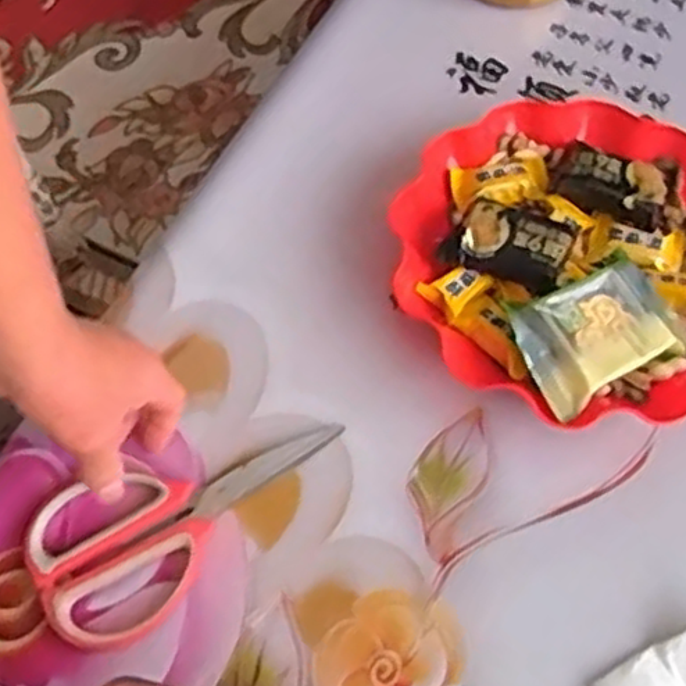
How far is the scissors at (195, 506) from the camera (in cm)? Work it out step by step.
Edges: (23, 553), (338, 423)
Physical span across the line of sight ≈ 19.4 cm
Span in pixels = √((338 - 23)² + (553 - 423)²) = 341 px
Focal length ≈ 900 px
Distance = focal length · physical span / span in pixels = 900 · 19.4 / 341 = 51.2 cm
